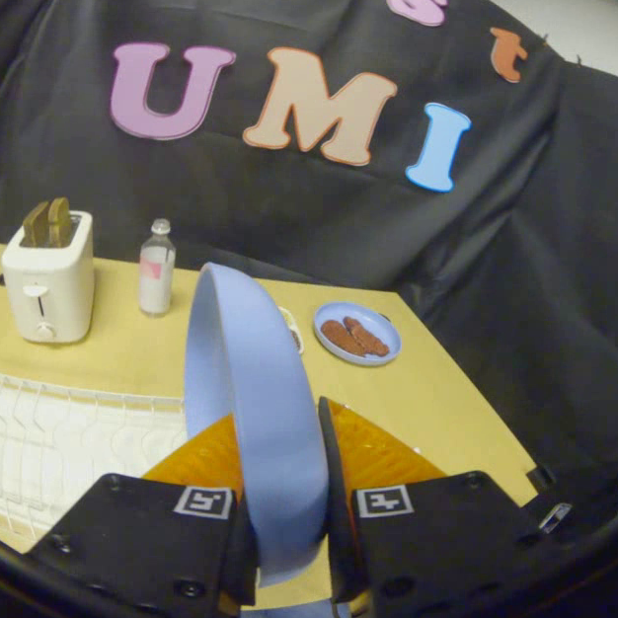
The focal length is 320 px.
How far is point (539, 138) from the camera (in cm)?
88.7
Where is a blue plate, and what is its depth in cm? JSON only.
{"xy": [333, 311], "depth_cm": 76.3}
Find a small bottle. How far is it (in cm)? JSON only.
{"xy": [157, 259], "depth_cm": 50.9}
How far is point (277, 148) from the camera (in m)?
0.799
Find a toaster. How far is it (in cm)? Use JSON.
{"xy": [47, 273], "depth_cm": 34.2}
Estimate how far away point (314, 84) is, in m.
0.699
